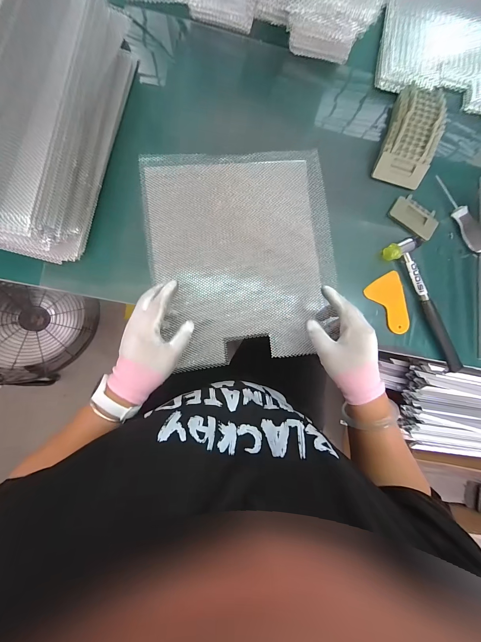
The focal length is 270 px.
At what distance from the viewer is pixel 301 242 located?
16.81 inches

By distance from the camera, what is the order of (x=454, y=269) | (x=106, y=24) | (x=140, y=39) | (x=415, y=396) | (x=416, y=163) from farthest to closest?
(x=140, y=39) → (x=415, y=396) → (x=454, y=269) → (x=416, y=163) → (x=106, y=24)

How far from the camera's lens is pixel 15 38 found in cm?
27.0

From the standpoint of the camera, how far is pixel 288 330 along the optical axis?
0.433 metres

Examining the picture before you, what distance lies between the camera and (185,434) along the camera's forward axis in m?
0.268

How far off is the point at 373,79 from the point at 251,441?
26.11 inches

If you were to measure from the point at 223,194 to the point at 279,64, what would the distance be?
1.009 ft

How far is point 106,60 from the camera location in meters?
0.375

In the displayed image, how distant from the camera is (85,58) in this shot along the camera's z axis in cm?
34.1

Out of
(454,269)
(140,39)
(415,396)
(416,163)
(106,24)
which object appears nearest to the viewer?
(106,24)

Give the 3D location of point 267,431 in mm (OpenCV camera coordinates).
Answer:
(31, 128, 306)

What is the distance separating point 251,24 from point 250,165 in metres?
0.263

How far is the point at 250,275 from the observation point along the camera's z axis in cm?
44.8

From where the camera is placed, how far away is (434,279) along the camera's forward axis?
58.5 centimetres

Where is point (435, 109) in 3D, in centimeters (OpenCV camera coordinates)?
(33.4, -36.2, 45.5)

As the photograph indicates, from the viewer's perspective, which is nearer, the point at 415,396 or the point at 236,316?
the point at 236,316

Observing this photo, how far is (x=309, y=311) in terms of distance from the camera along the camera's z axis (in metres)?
0.421

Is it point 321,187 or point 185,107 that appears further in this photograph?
point 185,107

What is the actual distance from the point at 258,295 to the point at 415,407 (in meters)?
0.451

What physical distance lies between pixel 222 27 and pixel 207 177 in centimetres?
28.5

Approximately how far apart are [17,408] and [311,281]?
1685mm

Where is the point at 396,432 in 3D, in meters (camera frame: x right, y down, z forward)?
(0.217, 0.155, 0.371)
